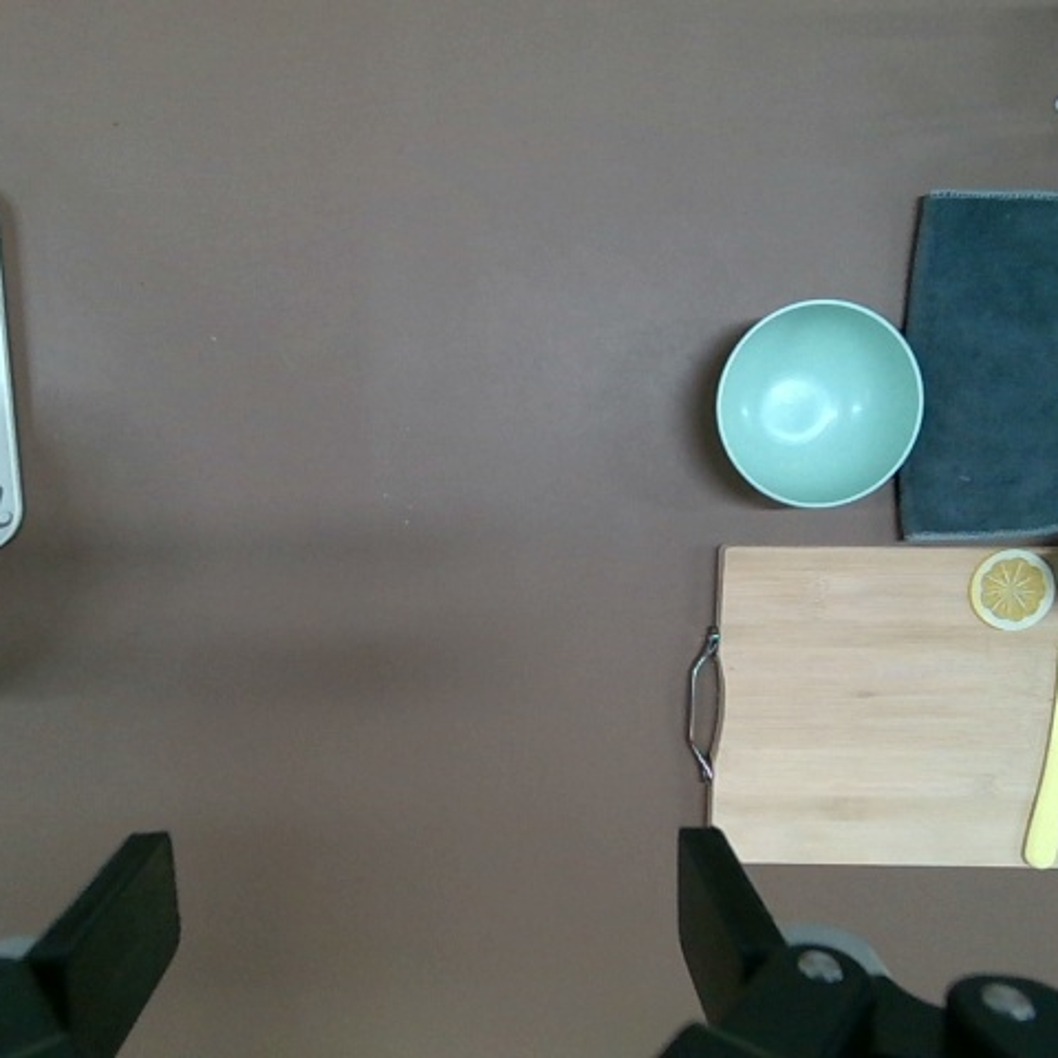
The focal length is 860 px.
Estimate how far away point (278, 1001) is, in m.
0.66
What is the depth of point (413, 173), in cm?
58.4
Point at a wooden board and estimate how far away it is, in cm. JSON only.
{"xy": [884, 737], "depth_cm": 61.5}
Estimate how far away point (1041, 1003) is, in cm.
9.3
